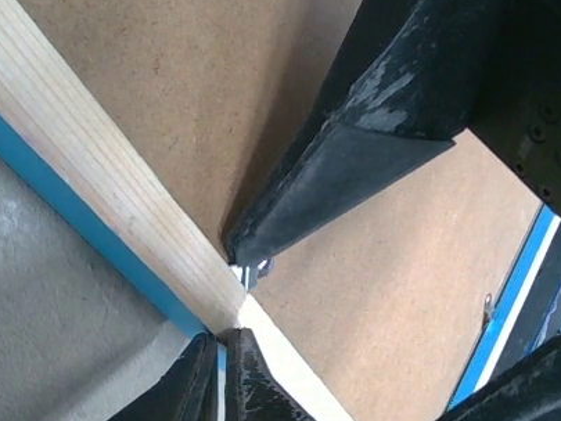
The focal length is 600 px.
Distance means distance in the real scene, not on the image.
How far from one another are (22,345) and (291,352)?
0.280 feet

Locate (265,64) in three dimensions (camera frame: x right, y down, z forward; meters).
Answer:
(-0.004, -0.037, 0.154)

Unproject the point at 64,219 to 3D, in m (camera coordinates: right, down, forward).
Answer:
(-0.046, 0.002, 0.124)

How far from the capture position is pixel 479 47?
144 millimetres

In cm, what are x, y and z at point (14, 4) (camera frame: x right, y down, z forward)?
(-4.5, -3.5, 10.1)

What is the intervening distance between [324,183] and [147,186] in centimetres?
4.5

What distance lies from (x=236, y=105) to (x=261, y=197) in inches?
0.94

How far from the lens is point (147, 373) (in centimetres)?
15.3

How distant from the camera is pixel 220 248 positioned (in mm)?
155

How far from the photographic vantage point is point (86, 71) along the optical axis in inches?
4.57

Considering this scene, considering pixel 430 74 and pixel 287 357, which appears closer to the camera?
pixel 430 74

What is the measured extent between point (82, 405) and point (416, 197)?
152 mm

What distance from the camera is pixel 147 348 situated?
0.497 ft

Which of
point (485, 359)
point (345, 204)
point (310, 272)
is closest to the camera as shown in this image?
point (345, 204)

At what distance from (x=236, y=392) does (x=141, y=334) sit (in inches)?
2.25

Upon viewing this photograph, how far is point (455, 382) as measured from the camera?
0.320 metres

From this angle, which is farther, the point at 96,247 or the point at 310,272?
the point at 310,272

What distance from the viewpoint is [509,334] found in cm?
39.6

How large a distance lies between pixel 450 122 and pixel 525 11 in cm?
3.5

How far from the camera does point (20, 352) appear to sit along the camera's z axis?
4.86 inches

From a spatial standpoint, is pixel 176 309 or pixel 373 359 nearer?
pixel 176 309

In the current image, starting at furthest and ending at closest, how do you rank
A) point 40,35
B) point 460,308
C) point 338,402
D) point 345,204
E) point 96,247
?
1. point 460,308
2. point 338,402
3. point 345,204
4. point 96,247
5. point 40,35

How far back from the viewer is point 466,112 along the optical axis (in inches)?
6.46
